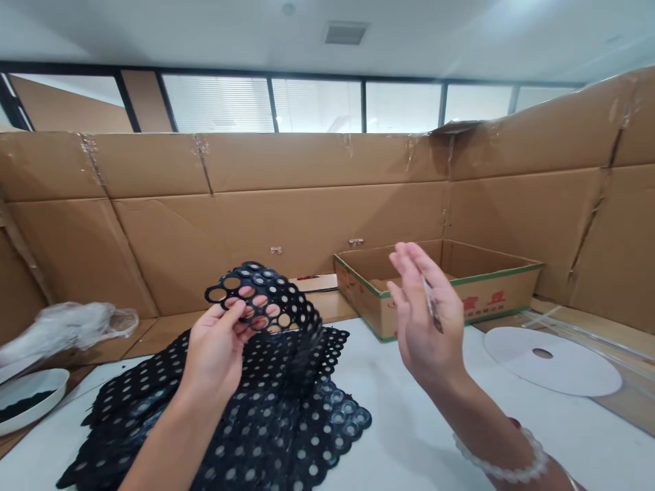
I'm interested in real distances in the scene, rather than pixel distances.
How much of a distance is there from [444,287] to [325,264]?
1.685ft

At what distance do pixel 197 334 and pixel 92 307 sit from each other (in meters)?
0.537

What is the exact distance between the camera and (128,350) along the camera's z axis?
489 millimetres

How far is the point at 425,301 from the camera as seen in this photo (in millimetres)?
174

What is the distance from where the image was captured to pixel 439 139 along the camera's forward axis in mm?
632

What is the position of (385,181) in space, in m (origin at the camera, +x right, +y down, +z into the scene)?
(0.169, -0.252, 0.647)

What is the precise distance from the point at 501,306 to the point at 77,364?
944 millimetres

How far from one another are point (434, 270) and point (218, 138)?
579mm

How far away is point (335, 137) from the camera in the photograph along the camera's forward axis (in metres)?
0.567

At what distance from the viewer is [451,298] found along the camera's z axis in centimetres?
18.3

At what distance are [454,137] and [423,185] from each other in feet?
0.614

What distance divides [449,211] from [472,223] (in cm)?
10.3

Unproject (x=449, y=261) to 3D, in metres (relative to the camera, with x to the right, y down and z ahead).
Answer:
(0.419, 0.075, 0.767)

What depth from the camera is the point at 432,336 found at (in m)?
0.162

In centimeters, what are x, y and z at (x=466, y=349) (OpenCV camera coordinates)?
(28.3, 28.3, 46.2)

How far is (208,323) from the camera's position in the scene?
0.762ft

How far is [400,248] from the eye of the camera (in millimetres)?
242

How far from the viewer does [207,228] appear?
56.4 centimetres
